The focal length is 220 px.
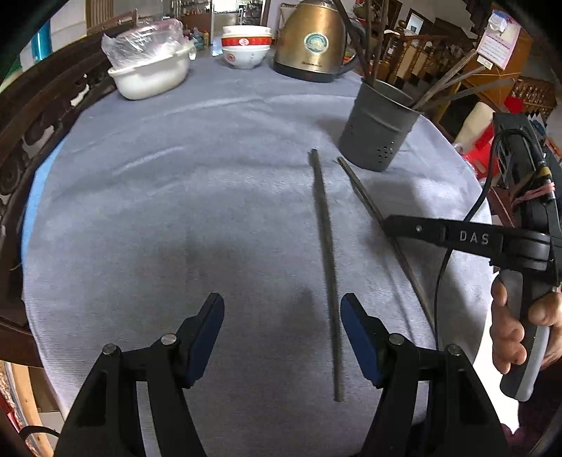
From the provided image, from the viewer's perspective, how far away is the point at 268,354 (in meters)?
0.138

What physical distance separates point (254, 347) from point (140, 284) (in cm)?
10.2

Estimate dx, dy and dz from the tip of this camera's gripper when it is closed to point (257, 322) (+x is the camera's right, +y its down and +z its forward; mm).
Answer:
(-17, 24, 18)

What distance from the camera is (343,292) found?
0.168 meters

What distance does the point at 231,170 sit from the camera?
213 mm

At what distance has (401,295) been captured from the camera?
0.173 m

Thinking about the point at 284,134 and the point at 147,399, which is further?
the point at 284,134

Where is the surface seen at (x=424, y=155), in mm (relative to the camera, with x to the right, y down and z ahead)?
(261, -155, 306)

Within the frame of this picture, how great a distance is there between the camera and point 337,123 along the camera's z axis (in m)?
0.294

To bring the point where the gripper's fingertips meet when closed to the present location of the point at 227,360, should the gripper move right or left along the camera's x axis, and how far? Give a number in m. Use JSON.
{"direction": "left", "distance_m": 0.037}

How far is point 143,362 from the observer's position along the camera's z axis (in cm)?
6.1

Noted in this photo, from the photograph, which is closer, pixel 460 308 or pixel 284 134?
pixel 460 308

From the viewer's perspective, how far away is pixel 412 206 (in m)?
0.232

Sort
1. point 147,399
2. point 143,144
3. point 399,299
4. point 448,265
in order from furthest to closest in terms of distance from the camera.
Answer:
point 143,144 > point 448,265 > point 399,299 > point 147,399

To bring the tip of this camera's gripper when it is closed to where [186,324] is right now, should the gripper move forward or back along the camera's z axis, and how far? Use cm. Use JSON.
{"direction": "back", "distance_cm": 4.9}

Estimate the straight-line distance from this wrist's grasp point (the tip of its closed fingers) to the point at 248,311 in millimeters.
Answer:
35

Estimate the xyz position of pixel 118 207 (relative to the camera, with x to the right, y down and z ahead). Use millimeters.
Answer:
(-165, -35, 173)

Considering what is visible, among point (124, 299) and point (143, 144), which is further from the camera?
point (143, 144)

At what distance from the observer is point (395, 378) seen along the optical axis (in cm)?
5.3

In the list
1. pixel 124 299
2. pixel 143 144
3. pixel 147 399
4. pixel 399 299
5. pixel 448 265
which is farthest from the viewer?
pixel 143 144

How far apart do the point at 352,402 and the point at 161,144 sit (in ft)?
1.098

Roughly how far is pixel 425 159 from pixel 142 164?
432 mm

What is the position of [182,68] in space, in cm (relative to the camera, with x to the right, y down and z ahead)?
(-19.2, -33.8, 28.7)

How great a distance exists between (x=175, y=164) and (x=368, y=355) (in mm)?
242

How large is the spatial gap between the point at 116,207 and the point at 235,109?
22.1 cm

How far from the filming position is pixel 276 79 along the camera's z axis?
1.200 feet

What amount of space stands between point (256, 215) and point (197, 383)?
147 mm
